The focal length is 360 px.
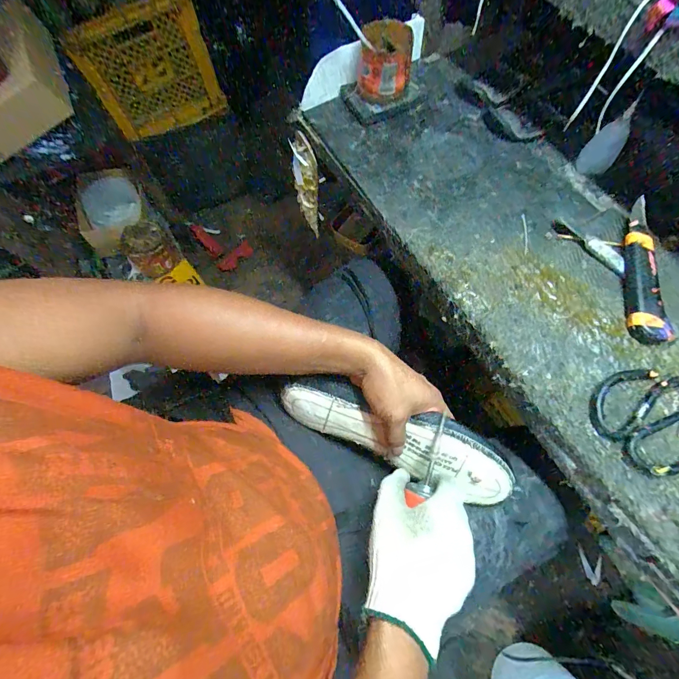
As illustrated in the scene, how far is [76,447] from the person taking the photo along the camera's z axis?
0.202 m

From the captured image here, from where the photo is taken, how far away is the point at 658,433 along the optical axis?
36.1 cm

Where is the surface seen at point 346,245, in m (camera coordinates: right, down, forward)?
(0.011, -0.150, 0.571)

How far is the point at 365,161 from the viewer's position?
54.8cm

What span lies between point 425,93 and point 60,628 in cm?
70.9

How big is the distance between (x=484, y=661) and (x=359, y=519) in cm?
65.9

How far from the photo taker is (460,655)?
2.554ft

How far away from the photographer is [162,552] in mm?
212

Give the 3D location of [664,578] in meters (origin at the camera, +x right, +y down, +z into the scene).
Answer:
(0.310, 0.228, 0.341)

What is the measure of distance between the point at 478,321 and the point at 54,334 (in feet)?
1.347

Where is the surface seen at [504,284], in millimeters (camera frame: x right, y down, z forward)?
(201, -67, 438)

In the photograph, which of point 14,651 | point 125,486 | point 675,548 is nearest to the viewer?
point 14,651

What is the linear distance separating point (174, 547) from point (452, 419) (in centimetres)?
28.4

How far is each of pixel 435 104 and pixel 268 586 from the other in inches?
26.31

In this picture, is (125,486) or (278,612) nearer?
(125,486)

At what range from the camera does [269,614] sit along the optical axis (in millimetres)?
255

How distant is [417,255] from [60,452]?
1.353 ft

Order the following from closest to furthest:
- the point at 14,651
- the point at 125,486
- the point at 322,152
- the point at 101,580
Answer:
the point at 14,651 → the point at 101,580 → the point at 125,486 → the point at 322,152

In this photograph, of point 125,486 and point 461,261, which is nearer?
point 125,486

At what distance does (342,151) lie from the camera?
0.564m

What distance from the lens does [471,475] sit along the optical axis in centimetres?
39.8

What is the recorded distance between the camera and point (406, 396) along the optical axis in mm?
371

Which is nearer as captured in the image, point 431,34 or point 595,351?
point 595,351
